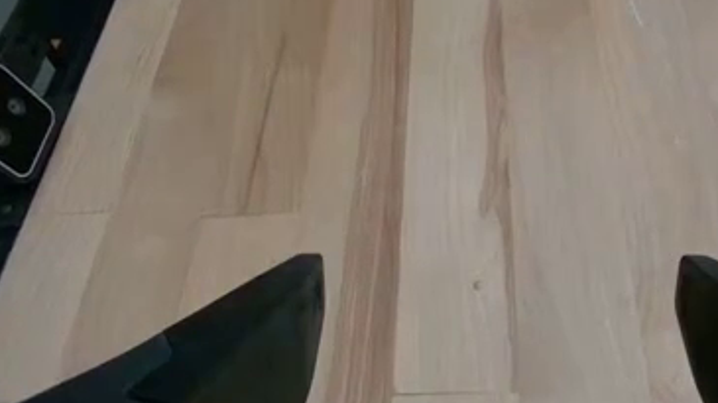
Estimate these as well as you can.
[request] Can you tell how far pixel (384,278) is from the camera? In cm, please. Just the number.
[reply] 26.7
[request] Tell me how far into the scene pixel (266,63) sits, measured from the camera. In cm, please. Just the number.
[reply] 34.4
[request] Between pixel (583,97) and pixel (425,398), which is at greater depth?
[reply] pixel (583,97)
